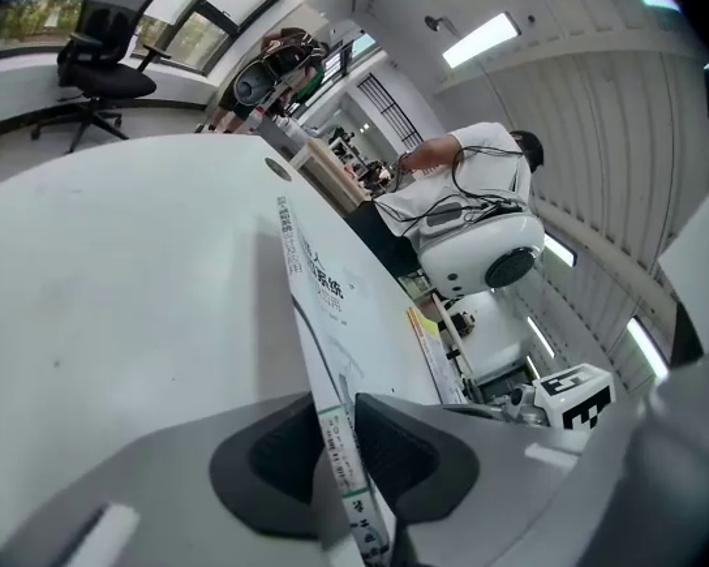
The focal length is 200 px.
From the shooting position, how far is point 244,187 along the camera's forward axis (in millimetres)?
184

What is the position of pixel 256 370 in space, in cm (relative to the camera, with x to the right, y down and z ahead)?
(-5.3, 4.7, 9.2)

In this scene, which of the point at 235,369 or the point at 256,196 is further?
the point at 256,196

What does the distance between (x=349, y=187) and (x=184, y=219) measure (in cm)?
135.7

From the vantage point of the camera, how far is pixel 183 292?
0.080m

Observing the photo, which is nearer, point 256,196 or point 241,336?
point 241,336

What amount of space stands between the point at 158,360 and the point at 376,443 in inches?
4.11

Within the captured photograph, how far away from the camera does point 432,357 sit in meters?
0.387

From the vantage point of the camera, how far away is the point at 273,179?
0.254 m

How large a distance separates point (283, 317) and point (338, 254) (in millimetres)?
180

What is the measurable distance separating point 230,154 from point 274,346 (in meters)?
0.240

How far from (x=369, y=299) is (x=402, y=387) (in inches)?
5.38

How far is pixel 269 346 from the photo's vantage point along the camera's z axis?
0.356 feet

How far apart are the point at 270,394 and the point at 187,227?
0.118m

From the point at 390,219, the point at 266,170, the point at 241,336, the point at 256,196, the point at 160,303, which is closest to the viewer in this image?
the point at 160,303

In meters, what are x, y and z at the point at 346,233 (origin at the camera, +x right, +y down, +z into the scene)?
(-0.017, -0.103, 0.404)

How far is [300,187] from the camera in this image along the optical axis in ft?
1.093

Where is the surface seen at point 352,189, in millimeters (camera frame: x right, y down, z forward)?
(-7, -657, 1317)

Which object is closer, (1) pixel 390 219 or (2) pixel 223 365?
(2) pixel 223 365

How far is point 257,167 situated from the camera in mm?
235

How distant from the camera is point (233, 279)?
114 millimetres

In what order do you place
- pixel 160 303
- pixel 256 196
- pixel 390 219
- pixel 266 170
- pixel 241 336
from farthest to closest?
1. pixel 390 219
2. pixel 266 170
3. pixel 256 196
4. pixel 241 336
5. pixel 160 303

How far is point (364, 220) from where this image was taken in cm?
83.1
